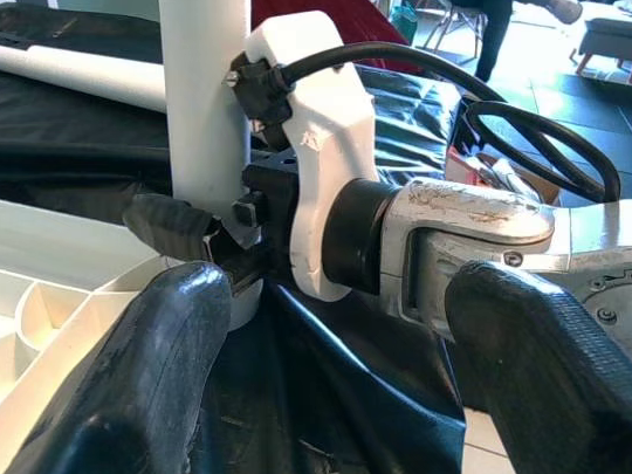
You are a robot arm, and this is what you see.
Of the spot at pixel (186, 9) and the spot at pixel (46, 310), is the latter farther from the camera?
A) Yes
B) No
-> A)
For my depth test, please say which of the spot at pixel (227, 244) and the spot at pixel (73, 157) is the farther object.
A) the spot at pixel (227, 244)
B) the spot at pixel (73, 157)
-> B)
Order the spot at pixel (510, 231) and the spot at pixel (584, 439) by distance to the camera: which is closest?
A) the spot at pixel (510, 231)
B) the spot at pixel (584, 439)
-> B)
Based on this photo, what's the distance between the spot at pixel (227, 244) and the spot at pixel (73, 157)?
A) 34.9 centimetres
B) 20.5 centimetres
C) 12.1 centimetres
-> B)
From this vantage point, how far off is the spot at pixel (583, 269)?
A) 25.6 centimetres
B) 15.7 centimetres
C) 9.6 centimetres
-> B)
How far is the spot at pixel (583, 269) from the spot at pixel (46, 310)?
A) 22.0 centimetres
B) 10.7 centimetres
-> A)
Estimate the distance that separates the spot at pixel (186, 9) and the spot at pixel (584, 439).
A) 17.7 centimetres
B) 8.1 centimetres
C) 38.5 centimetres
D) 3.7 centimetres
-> A)
